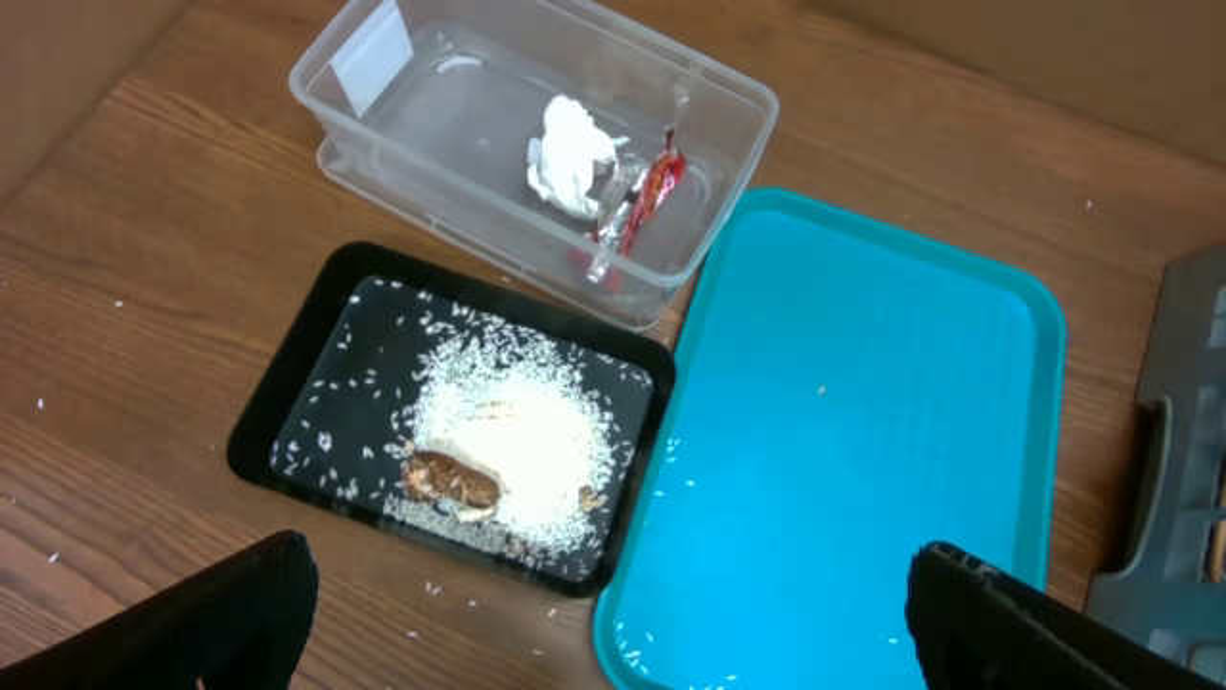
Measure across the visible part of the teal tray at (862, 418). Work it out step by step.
Physical size: about 30.3 cm
Edges: (663, 427), (1047, 546)
Apparent size = sqrt((1047 - 663)^2 + (546 - 427)^2) = 402 px
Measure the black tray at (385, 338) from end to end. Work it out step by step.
Physical size: about 27.8 cm
Edges: (277, 354), (640, 477)
Apparent size = sqrt((640 - 277)^2 + (477 - 354)^2) = 383 px
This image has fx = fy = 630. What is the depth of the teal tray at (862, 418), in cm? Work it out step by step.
Depth = focal length * physical size / apparent size = 630 * 30.3 / 402 = 47.5 cm
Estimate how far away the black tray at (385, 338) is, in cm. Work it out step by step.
Depth = focal length * physical size / apparent size = 630 * 27.8 / 383 = 45.7 cm
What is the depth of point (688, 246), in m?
0.517
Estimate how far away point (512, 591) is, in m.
0.423
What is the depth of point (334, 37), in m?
0.441
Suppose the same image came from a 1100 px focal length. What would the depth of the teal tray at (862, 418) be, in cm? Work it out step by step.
Depth = focal length * physical size / apparent size = 1100 * 30.3 / 402 = 82.9 cm
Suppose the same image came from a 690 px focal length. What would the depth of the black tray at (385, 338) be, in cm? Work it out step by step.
Depth = focal length * physical size / apparent size = 690 * 27.8 / 383 = 50.1 cm
